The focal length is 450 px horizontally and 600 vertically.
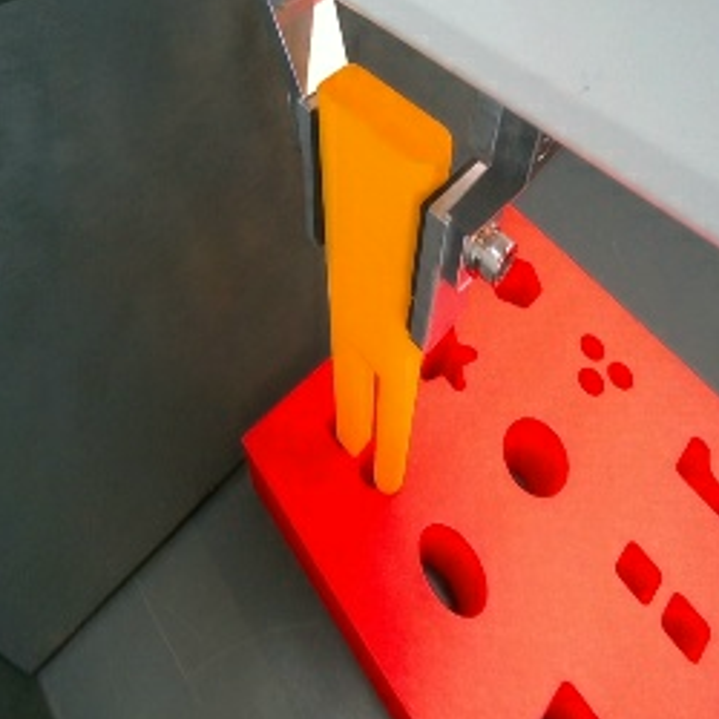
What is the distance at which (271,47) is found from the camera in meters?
0.27

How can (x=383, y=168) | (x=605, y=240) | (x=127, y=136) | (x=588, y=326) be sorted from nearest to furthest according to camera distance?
(x=383, y=168) < (x=127, y=136) < (x=588, y=326) < (x=605, y=240)

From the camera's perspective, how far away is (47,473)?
0.719ft

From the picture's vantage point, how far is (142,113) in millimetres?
229

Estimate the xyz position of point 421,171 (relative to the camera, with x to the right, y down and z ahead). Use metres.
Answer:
(0.015, -0.033, 0.106)

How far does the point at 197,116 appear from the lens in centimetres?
24.5

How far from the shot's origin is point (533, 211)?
1.330ft

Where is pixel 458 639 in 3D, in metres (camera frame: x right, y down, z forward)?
(0.045, 0.096, 0.205)

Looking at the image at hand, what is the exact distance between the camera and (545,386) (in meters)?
0.27

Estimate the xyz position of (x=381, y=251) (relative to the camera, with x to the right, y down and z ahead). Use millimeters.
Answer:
(6, -24, 133)

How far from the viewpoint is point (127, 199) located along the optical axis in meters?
0.23

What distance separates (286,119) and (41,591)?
0.776 ft

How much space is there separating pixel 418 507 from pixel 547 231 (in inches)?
10.07

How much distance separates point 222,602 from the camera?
0.25m

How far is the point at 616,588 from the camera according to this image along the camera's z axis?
21.9 cm

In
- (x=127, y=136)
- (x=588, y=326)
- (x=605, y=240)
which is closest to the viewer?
(x=127, y=136)

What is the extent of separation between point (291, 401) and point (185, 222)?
0.10m

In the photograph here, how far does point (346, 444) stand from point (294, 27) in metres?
0.15

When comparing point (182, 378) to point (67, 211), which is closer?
point (67, 211)

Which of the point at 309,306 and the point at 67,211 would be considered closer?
the point at 67,211

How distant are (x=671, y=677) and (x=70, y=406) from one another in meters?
0.30

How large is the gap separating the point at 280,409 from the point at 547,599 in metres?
0.15

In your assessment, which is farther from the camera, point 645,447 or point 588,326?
point 588,326
